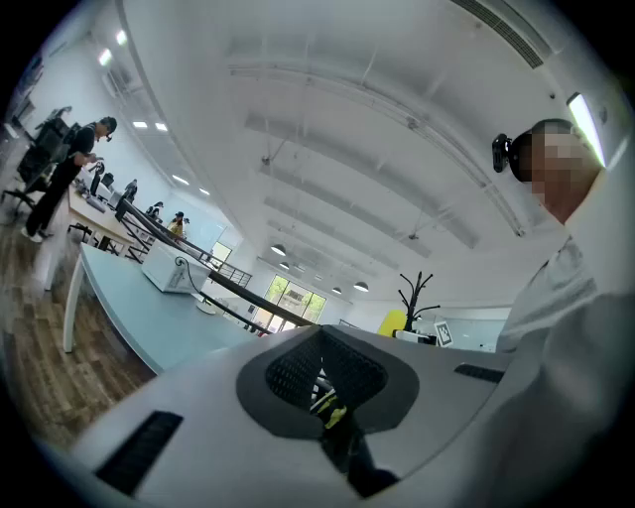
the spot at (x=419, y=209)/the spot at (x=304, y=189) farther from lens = the spot at (x=304, y=189)
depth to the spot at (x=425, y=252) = 3.88 m
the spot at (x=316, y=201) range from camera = 4.18 m
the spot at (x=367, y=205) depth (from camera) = 3.51 m
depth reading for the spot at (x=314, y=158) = 2.86 m
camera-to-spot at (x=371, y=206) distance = 3.47 m
